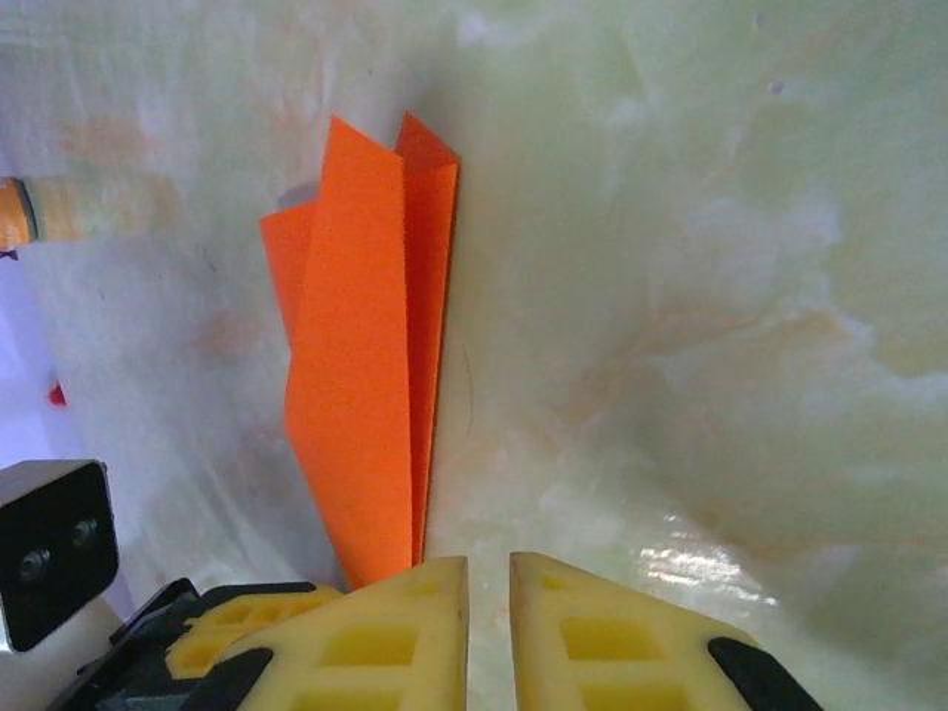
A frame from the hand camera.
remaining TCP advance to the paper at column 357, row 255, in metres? 0.048 metres.
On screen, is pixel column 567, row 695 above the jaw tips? No.
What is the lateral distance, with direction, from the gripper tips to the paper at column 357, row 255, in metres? Left by 0.027 metres.
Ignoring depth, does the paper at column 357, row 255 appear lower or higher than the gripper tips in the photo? Higher.
